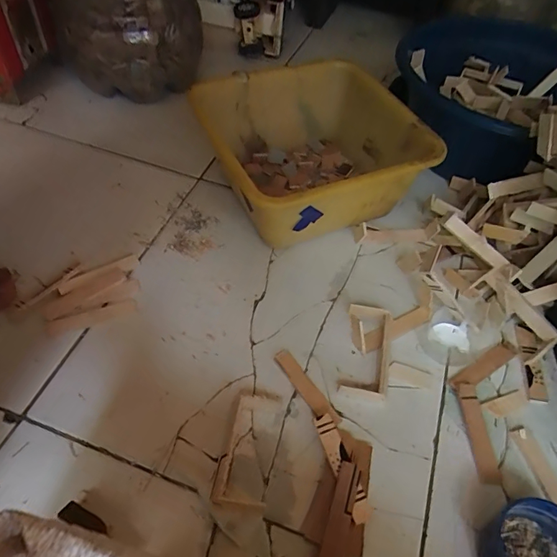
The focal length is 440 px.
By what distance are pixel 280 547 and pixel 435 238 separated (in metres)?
0.411

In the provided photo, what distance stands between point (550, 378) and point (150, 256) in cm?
49.4

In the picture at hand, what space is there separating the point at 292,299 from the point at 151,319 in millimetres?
170

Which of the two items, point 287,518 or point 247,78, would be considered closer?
point 287,518

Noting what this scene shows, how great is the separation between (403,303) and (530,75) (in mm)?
476

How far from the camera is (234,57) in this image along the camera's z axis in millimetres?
944

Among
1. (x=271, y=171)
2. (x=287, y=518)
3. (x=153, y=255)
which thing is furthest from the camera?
(x=271, y=171)

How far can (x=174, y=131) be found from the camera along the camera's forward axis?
736 millimetres

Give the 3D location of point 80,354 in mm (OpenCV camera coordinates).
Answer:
(-219, 84, 491)

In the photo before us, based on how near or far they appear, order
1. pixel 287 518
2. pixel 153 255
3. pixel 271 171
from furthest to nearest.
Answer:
pixel 271 171 → pixel 153 255 → pixel 287 518

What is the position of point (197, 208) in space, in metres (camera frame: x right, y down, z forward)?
(-0.116, -0.100, 0.632)

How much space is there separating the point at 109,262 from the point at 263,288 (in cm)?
20.0

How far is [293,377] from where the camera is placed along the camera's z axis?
48.3cm

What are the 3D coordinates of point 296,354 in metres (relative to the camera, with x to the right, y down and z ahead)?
(0.020, 0.086, 0.505)

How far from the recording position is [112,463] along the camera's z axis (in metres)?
0.425

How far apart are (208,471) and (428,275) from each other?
0.997 feet

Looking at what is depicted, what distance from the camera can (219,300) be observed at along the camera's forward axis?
543 millimetres

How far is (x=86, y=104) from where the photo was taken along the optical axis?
2.611 feet

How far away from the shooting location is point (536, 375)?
48.8cm

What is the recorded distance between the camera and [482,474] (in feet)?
1.404

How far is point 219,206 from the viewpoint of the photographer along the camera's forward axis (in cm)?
63.6

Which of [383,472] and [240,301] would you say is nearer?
[383,472]

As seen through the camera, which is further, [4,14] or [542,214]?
[4,14]
